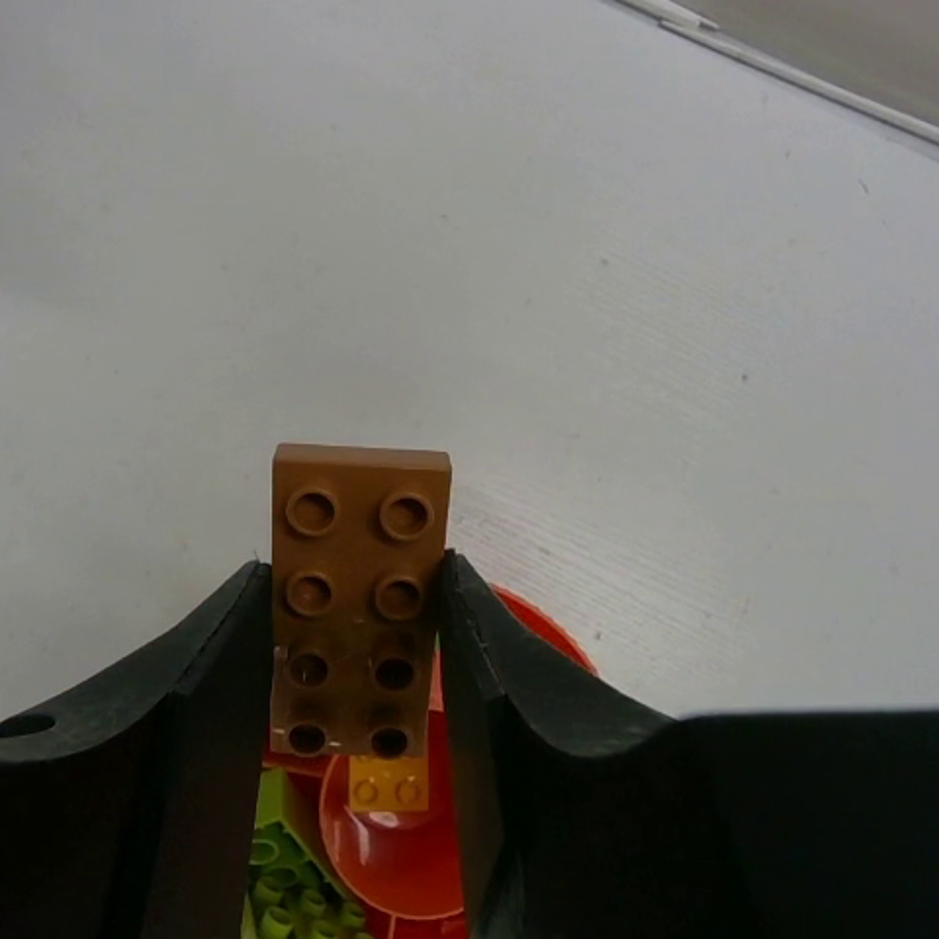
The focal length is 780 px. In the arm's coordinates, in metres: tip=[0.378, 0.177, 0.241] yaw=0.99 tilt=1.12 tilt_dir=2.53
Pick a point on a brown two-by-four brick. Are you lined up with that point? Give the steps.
Brown two-by-four brick: pixel (364, 497)
Going straight down, the gripper lands at: (358, 575)
Offset right in the image ≈ 0.001 m
Offset up in the image ≈ 0.011 m
Image right, in the arm's axes = (cos(yaw), sin(yaw)) = (cos(0.99), sin(0.99)) = (0.549, 0.836)
Image up, in the arm's axes = (-sin(yaw), cos(yaw)) = (-0.836, 0.549)
Move = offset right × image right + offset up × image up = 0.001 × (0.549, 0.836) + 0.011 × (-0.836, 0.549) = (-0.009, 0.007) m
Goal = tip + move = (0.378, 0.177) + (-0.009, 0.007) = (0.369, 0.184) m
Length of the move = √((-0.009)² + 0.007²) = 0.011 m
Lined up (within 0.02 m)? 0.011 < 0.02, so yes
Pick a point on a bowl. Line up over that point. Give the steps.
Bowl: pixel (409, 863)
Going straight down, the gripper lands at: (358, 575)
Offset right in the image ≈ 0.021 m
Offset up in the image ≈ -0.079 m
Image right, in the arm's axes = (cos(yaw), sin(yaw)) = (cos(0.99), sin(0.99)) = (0.549, 0.836)
Image up, in the arm's axes = (-sin(yaw), cos(yaw)) = (-0.836, 0.549)
Move = offset right × image right + offset up × image up = 0.021 × (0.549, 0.836) + (-0.079) × (-0.836, 0.549) = (0.078, -0.026) m
Goal = tip + move = (0.378, 0.177) + (0.078, -0.026) = (0.456, 0.151) m
Length of the move = √(0.078² + (-0.026)²) = 0.082 m
Lined up before the move (within 0.02 m)? 0.082 ≥ 0.02, so no
